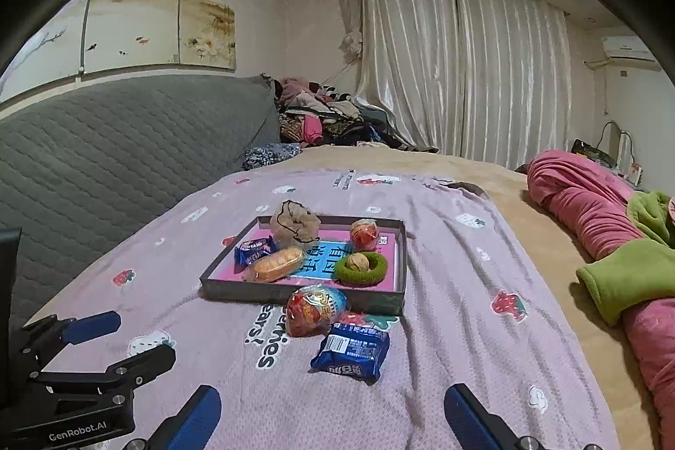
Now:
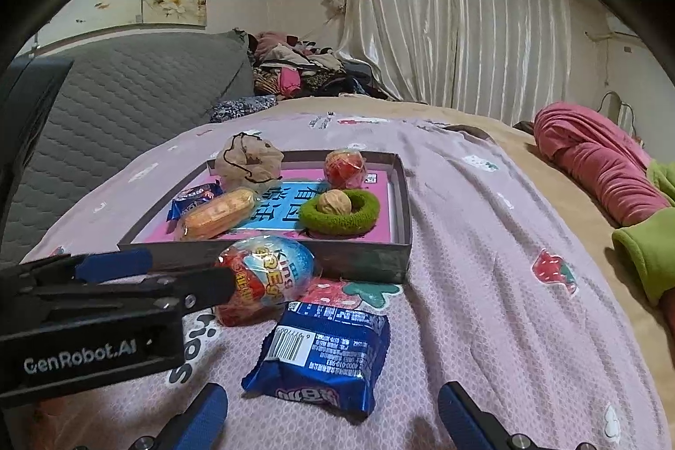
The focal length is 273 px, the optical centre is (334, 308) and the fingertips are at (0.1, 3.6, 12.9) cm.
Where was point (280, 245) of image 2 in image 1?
[329, 291]
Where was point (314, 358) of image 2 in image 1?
[349, 350]
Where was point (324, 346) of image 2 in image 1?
[354, 345]
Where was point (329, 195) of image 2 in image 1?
[355, 257]
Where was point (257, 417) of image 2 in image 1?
[317, 381]
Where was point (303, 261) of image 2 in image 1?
[341, 301]
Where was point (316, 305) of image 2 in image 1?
[349, 325]
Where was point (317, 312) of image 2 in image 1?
[350, 329]
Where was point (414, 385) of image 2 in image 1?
[402, 367]
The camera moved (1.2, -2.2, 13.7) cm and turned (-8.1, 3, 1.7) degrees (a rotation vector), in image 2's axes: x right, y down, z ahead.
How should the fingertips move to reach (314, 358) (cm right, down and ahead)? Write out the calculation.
In image 1: (349, 350)
Lens distortion: small
With the camera's turn undone = (349, 350) rotated by (8.1, -3, -1.7) degrees = (335, 311)
Shift in y = 311 - 358 = -47 px
Pixels from centre = 311 - 308 = 3 px
Depth = (focal length × move down - pixels from centre × move ahead) / shift = (273 × (-2.2) - 3 × 13.7) / (-47) = (-600.6 - 41.1) / (-47) = -641.7 / (-47) = 13.7 cm
Right of the camera = (x - centre x) × depth / focal length = (314 - 334) × 13.7 / 273 = -1.0 cm
Down from the camera = (y - centre y) × depth / focal length = (358 - 308) × 13.7 / 273 = 2.5 cm
Offset = (right, down, depth) - fingertips = (-1.0, 2.5, 13.7) - (0.1, 3.6, 12.9) = (-1.1, -1.1, 0.8) cm
Would closing now pinch that exact spot? maybe
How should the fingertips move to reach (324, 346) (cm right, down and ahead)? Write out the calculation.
In image 1: (354, 345)
Lens distortion: small
With the camera's turn undone = (354, 345) rotated by (8.1, -3, -1.7) degrees = (340, 306)
Shift in y = 306 - 346 = -40 px
Pixels from centre = 306 - 308 = -2 px
Depth = (focal length × move down - pixels from centre × move ahead) / shift = (273 × (-2.2) - (-2) × 13.7) / (-40) = (-600.6 - (-27.4)) / (-40) = -573.2 / (-40) = 14.3 cm
Right of the camera = (x - centre x) × depth / focal length = (324 - 334) × 14.3 / 273 = -0.5 cm
Down from the camera = (y - centre y) × depth / focal length = (346 - 308) × 14.3 / 273 = 2.0 cm
Offset = (right, down, depth) - fingertips = (-0.5, 2.0, 14.3) - (0.1, 3.6, 12.9) = (-0.6, -1.6, 1.4) cm
Would closing now pinch that exact spot? no
